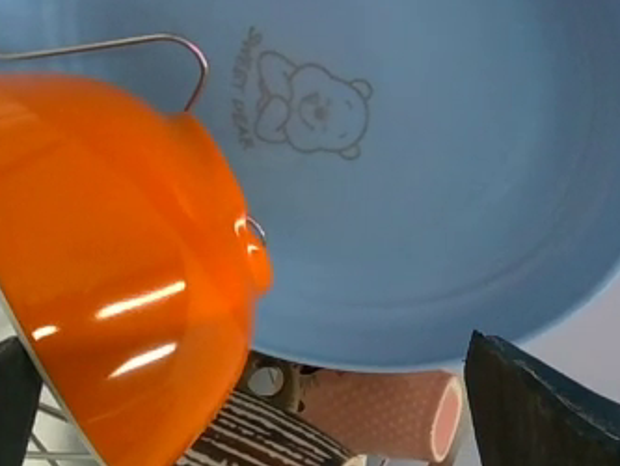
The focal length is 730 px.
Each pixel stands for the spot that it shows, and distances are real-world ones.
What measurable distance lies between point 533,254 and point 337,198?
0.208ft

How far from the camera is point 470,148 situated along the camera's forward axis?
0.213 m

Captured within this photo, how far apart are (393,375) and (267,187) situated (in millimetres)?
166

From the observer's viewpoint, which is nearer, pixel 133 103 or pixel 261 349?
pixel 133 103

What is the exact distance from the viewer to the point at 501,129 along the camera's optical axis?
206mm

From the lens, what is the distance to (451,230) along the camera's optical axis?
0.233 metres

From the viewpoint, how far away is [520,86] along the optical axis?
195mm

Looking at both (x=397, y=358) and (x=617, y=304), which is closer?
(x=397, y=358)

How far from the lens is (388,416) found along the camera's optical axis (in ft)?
1.189

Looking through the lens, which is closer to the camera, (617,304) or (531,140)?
(531,140)

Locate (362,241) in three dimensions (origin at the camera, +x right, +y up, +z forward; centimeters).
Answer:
(1.7, -0.3, 24.5)

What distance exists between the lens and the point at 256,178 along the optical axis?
9.40 inches

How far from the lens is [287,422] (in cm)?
28.2

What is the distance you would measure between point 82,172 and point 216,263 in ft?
0.114

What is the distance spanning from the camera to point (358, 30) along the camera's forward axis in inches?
7.82

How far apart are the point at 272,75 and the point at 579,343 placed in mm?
428

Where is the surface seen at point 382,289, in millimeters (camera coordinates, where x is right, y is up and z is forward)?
(25, -20, 253)

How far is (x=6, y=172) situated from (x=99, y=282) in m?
0.028

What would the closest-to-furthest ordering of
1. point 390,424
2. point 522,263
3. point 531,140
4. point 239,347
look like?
point 239,347, point 531,140, point 522,263, point 390,424

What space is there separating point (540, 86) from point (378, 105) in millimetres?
45

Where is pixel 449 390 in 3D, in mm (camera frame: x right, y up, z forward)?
(71, -81, 372)

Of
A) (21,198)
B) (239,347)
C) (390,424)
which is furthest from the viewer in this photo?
(390,424)

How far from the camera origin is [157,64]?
0.217m
